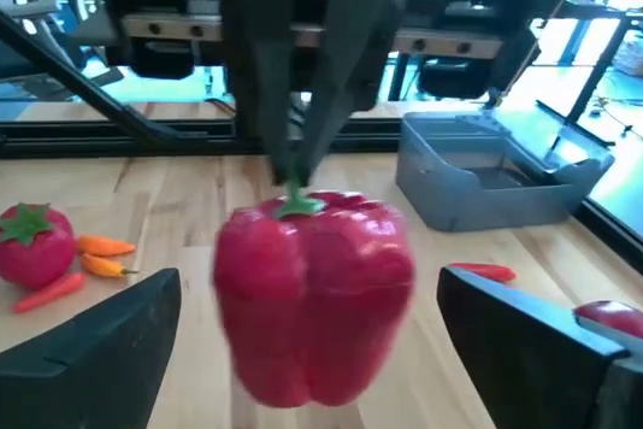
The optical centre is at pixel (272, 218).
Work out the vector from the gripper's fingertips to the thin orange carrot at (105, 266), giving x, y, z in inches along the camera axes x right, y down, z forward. -6.5, 0.9, 9.3
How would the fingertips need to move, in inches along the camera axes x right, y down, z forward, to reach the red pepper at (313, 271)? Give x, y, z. 0.0, -0.2, -0.1
